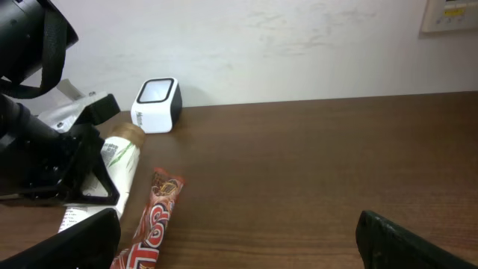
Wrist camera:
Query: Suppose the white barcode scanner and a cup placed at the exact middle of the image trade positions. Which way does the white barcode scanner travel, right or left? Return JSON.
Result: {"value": "right"}
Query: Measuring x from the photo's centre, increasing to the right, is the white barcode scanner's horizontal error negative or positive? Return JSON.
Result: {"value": "negative"}
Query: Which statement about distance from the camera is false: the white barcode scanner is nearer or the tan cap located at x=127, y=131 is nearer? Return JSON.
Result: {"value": "the white barcode scanner is nearer"}
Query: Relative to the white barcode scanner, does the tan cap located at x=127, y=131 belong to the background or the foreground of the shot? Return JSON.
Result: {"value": "the foreground"}
